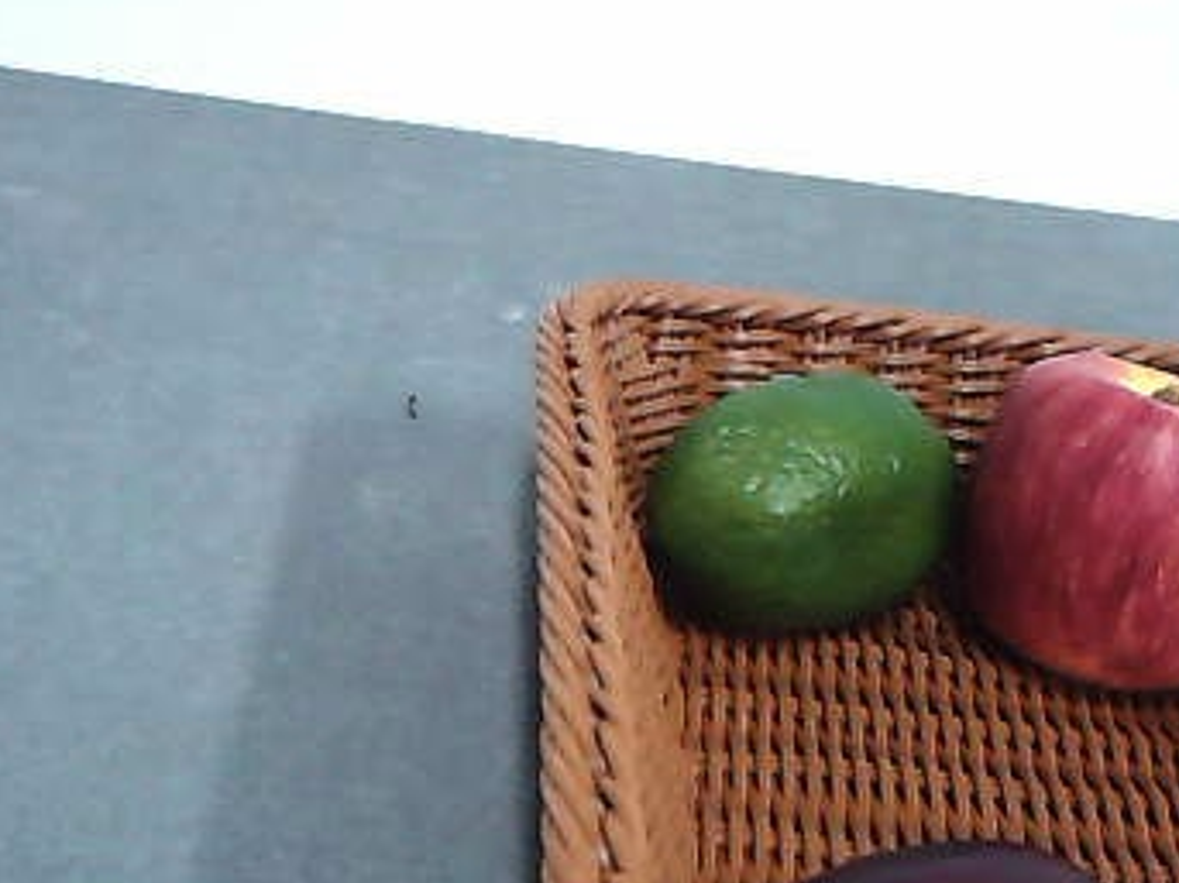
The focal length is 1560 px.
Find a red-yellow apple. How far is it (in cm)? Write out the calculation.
Location: (1139, 499)
Endpoints: (1091, 682), (1172, 376)
Size in pixels = sqrt((1172 - 1091)**2 + (682 - 376)**2) = 317 px
Physical size ~ 6.9 cm
Depth = focal length * physical size / size in pixels = 1560 * 6.9 / 317 = 34.0 cm
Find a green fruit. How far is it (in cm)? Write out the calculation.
Location: (802, 493)
Endpoints: (648, 528), (953, 477)
Size in pixels = sqrt((953 - 648)**2 + (528 - 477)**2) = 309 px
Physical size ~ 7.1 cm
Depth = focal length * physical size / size in pixels = 1560 * 7.1 / 309 = 35.8 cm
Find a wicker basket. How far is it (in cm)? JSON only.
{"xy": [709, 764], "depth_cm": 32.3}
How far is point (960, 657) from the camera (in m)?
0.373
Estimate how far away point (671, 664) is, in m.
0.351
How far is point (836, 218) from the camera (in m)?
0.685
